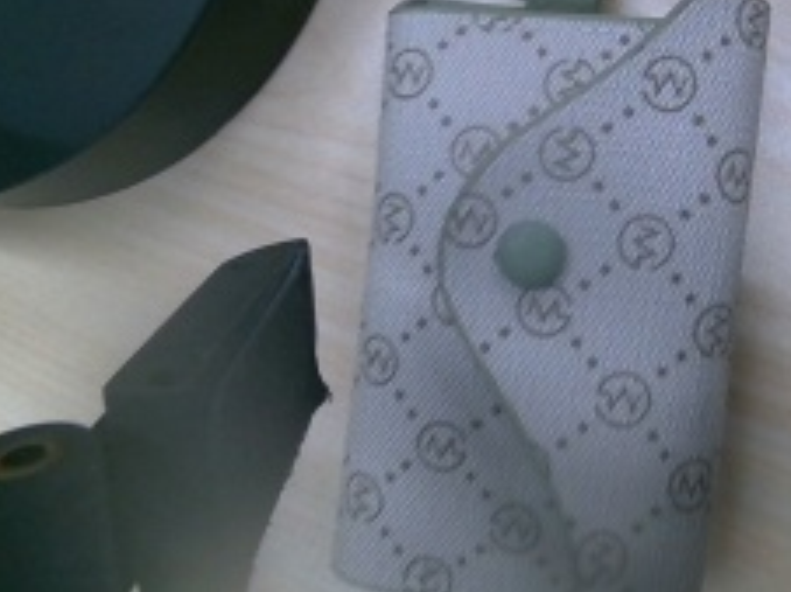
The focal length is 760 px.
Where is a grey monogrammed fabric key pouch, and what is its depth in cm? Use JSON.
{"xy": [565, 131], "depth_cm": 11.5}
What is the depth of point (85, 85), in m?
0.156
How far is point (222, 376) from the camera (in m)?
0.070
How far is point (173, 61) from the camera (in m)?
0.123
